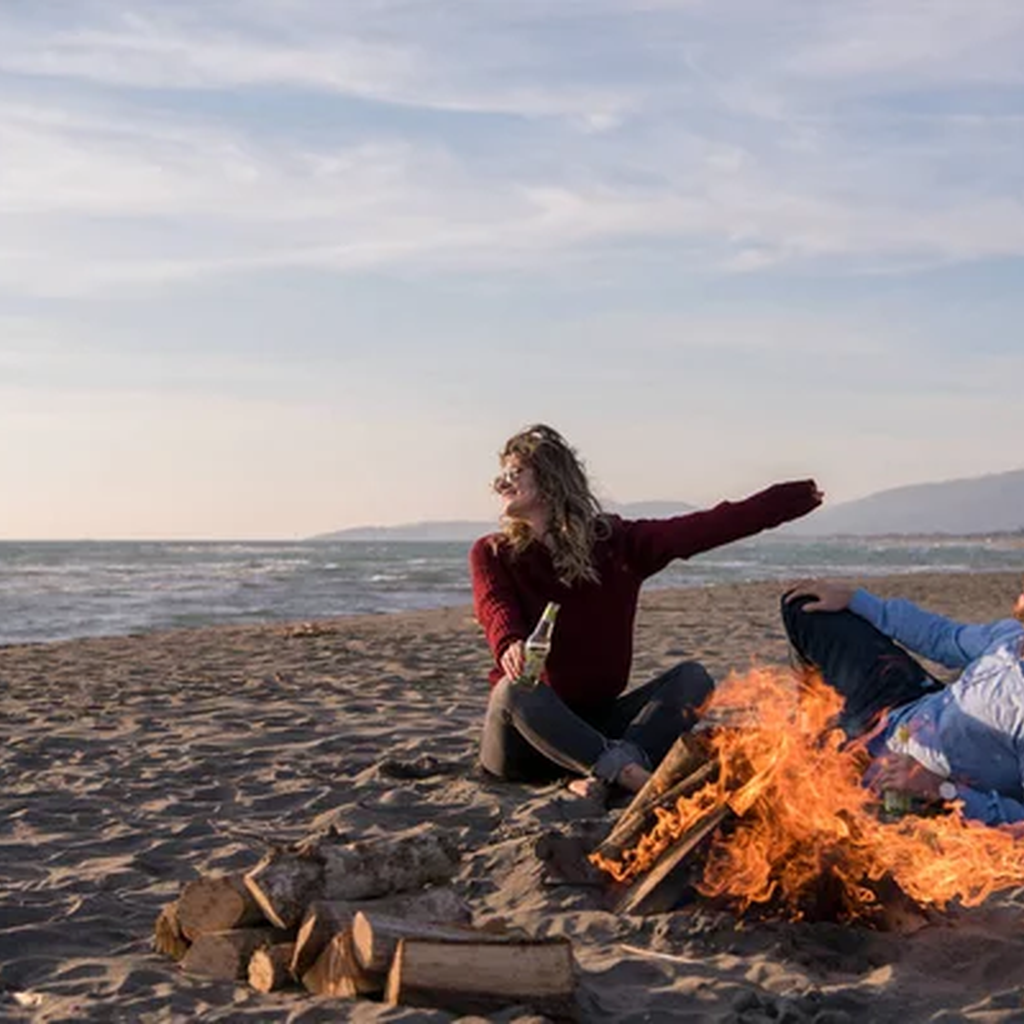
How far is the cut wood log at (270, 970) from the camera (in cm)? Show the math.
Edges: (270, 943), (270, 992)
Actual span ≈ 14.7 cm
Span in pixels = 992 - 943 = 49 px
Focal length ≈ 1190 px
Depth = focal length · actual span / span in pixels = 1190 · 14.7 / 49 = 357.0 cm
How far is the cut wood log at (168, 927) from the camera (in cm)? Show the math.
Edges: (161, 908), (179, 960)
Actual span ≈ 17.6 cm
Span in pixels = √((179 - 161)² + (960 - 908)²) = 55 px
Depth = focal length · actual span / span in pixels = 1190 · 17.6 / 55 = 380.8 cm
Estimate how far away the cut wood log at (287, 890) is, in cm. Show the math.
Edges: (263, 917), (320, 863)
Actual span ≈ 24.8 cm
Span in pixels = √((320 - 263)² + (917 - 863)²) = 79 px
Depth = focal length · actual span / span in pixels = 1190 · 24.8 / 79 = 373.6 cm
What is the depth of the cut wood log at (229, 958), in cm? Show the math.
Edges: (179, 965), (281, 933)
Actual span ≈ 33.2 cm
Span in pixels = √((281 - 179)² + (965 - 933)²) = 107 px
Depth = focal length · actual span / span in pixels = 1190 · 33.2 / 107 = 369.2 cm
